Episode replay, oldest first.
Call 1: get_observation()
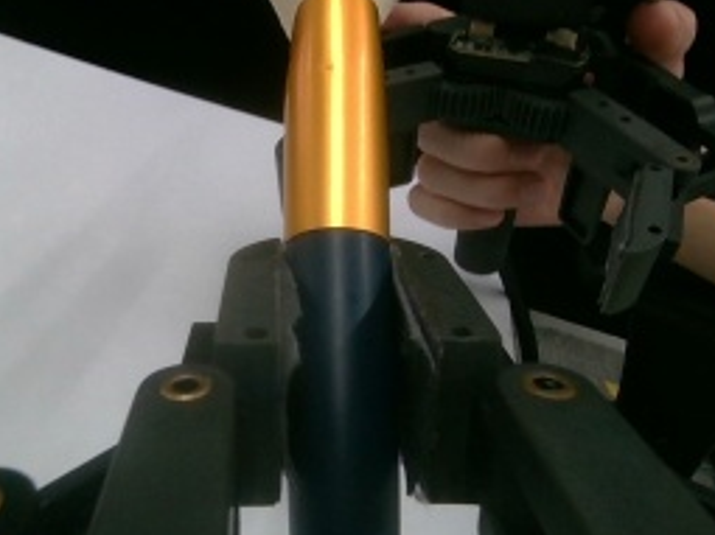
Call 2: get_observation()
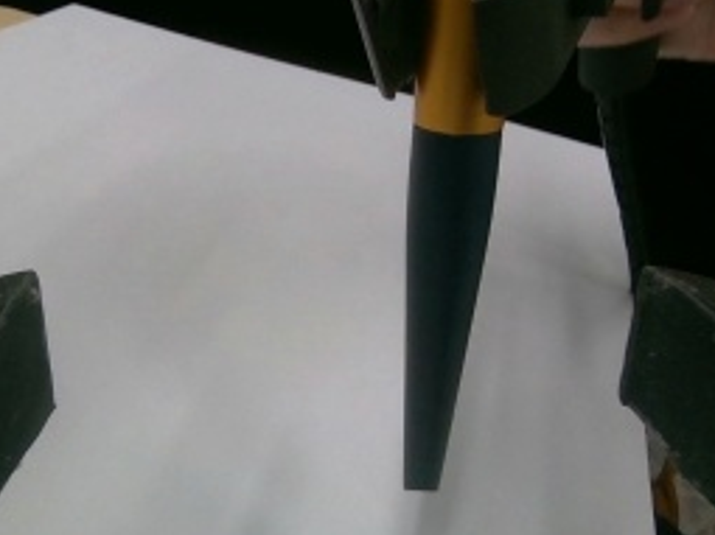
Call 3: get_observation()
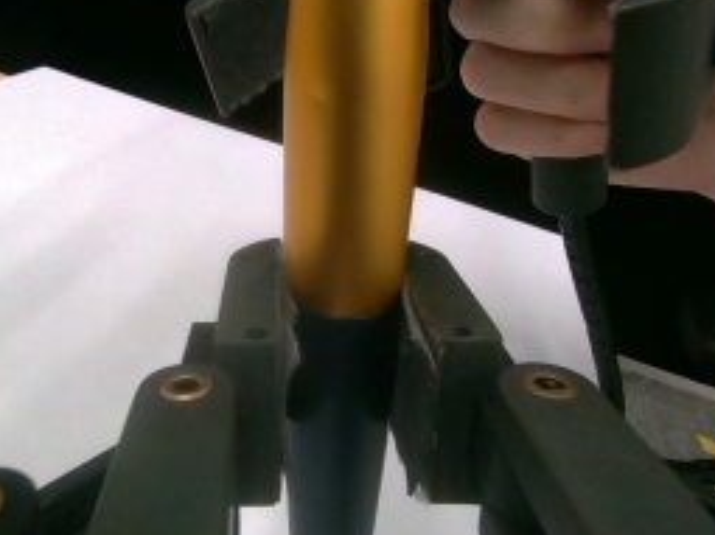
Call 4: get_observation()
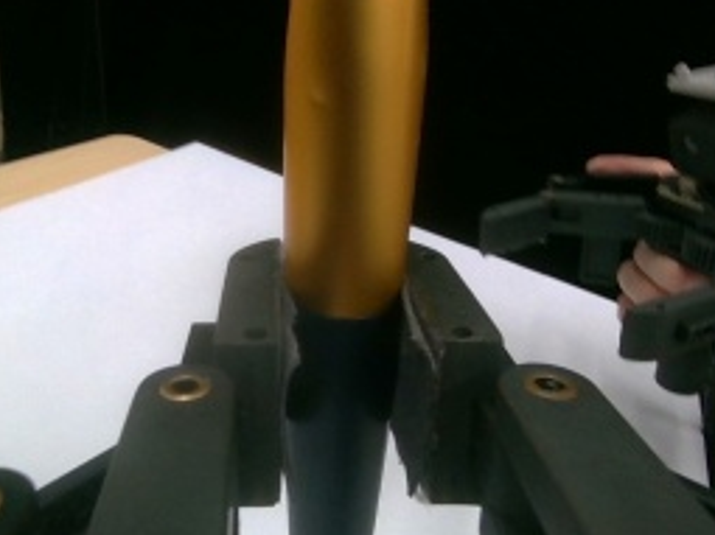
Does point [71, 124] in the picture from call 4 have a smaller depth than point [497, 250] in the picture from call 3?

No.

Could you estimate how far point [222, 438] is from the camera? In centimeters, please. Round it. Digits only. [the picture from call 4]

6

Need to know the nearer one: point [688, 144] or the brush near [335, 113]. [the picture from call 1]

brush near [335, 113]

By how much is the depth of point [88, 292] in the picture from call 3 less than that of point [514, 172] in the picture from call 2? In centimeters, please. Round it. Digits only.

15

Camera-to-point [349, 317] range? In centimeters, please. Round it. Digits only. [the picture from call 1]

8

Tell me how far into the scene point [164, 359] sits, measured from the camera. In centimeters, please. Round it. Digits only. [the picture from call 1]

27

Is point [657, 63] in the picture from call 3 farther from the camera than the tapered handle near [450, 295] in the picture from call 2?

No.

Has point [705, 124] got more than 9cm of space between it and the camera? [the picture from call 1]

Yes.

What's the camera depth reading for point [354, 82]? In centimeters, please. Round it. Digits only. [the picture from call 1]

9

